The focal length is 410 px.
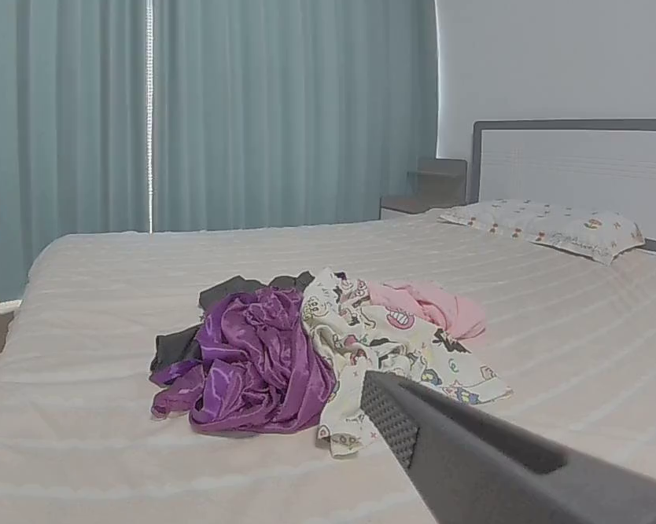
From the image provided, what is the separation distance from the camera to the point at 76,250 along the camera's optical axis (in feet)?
3.55

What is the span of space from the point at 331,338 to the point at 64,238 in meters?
1.09

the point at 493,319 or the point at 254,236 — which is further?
the point at 254,236

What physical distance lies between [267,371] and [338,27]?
188.8 cm

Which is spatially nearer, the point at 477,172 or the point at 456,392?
the point at 456,392

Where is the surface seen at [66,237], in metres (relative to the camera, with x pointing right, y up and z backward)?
(-0.876, 0.058, -1.196)

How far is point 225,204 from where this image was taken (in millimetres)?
1800

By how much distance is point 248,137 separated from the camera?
177.6 cm

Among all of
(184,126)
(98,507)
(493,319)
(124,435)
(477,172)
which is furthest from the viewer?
(477,172)

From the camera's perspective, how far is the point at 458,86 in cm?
218.1

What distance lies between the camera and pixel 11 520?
27.1cm

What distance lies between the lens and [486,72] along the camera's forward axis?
6.577ft

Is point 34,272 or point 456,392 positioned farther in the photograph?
point 34,272

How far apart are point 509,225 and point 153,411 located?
147.6 cm

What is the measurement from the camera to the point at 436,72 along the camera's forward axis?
2.26 m

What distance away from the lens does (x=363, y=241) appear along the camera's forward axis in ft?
4.82

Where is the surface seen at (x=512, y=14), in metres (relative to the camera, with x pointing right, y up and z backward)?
(0.976, 1.105, -1.790)

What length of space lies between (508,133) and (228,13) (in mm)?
1437

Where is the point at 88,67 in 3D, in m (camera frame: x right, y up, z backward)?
(-0.930, 0.783, -1.316)

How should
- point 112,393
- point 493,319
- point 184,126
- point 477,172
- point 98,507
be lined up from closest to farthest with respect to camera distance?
point 98,507 < point 112,393 < point 493,319 < point 184,126 < point 477,172

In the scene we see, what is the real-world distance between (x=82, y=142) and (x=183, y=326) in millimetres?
1151

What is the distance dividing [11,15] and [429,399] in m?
1.87

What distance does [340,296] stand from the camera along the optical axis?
68.4cm
